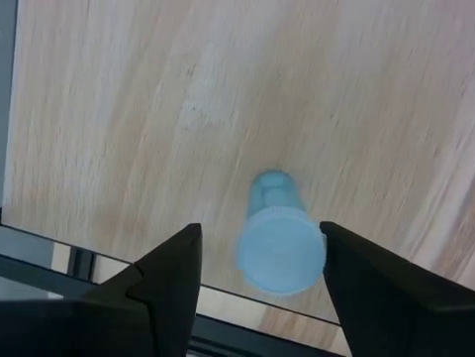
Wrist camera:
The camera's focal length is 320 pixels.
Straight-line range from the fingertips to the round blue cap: 1.9 centimeters.
